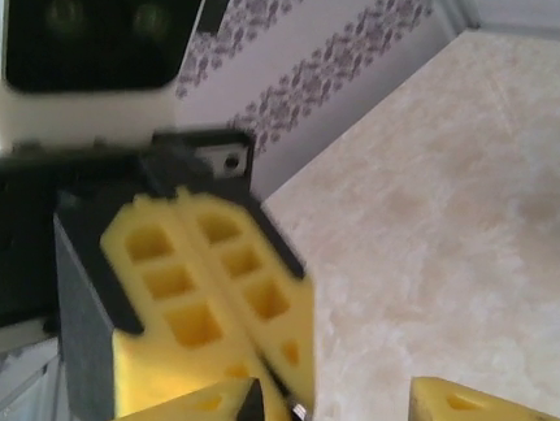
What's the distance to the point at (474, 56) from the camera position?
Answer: It's about 65.1 centimeters away.
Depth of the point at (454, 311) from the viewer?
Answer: About 39.3 centimeters from the camera.
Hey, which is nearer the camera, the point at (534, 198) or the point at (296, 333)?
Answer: That would be the point at (296, 333).
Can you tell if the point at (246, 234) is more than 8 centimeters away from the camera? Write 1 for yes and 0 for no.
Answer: 1
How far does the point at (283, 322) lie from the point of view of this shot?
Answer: I'd estimate 11.8 centimeters.
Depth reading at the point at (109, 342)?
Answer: Approximately 10.5 centimeters.
